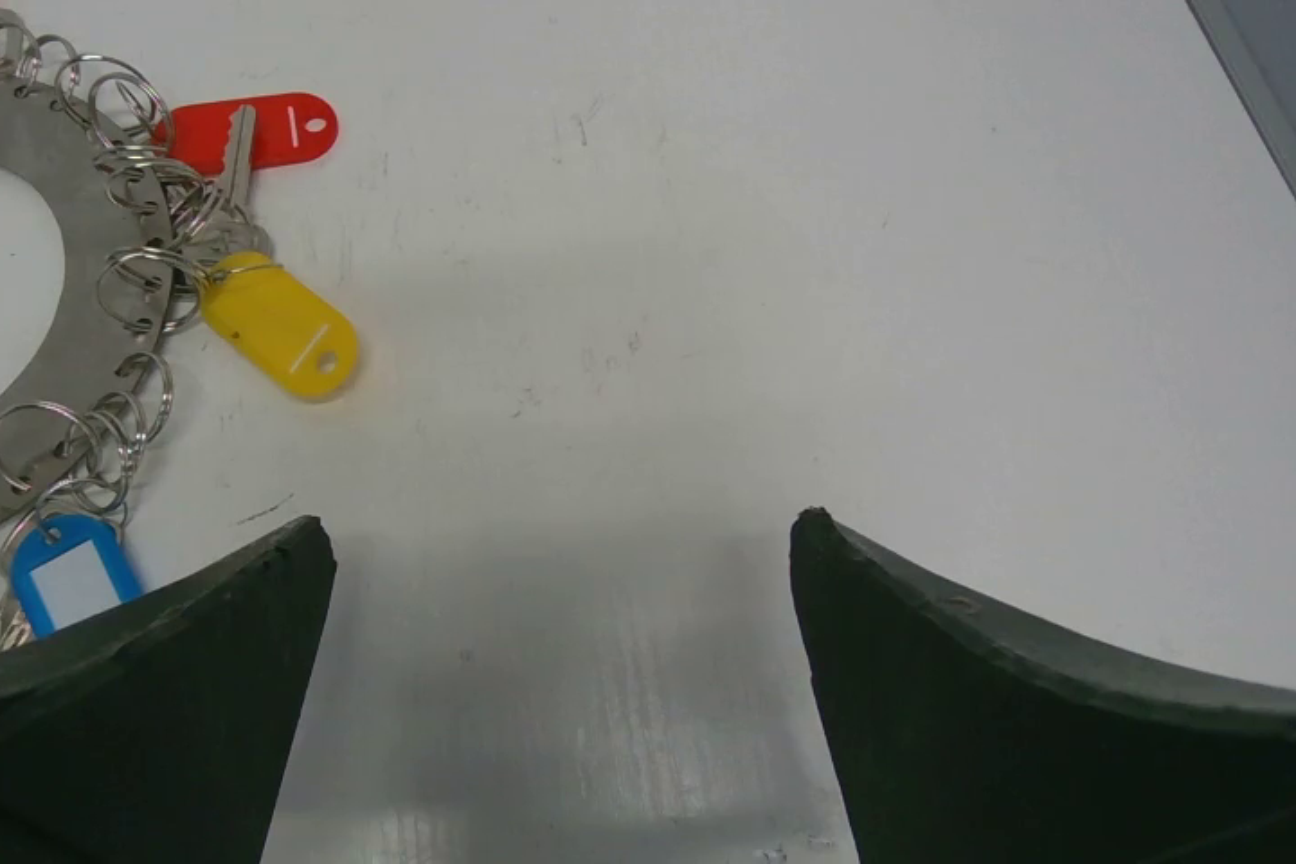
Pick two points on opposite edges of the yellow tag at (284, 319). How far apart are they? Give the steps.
Physical span ≈ 2.2 cm
Edge pixels: (251, 361), (309, 288)
Apparent span = √((309 - 251)² + (361 - 288)²) = 93 px
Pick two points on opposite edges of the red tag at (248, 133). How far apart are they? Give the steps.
Physical span ≈ 4.2 cm
Edge pixels: (174, 143), (336, 122)
Apparent span = √((336 - 174)² + (143 - 122)²) = 163 px
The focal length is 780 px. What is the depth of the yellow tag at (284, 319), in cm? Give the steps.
Distance = focal length · physical span / apparent span = 780 · 2.2 / 93 = 18.5 cm
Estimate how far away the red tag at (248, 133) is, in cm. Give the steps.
Distance = focal length · physical span / apparent span = 780 · 4.2 / 163 = 20.1 cm
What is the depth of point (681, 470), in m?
0.181
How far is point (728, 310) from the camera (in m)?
0.197
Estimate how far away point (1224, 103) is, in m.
0.223
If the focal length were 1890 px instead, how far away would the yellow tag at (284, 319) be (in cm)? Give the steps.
Distance = focal length · physical span / apparent span = 1890 · 2.2 / 93 = 44.7 cm
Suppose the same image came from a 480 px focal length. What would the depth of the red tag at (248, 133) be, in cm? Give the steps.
Distance = focal length · physical span / apparent span = 480 · 4.2 / 163 = 12.4 cm
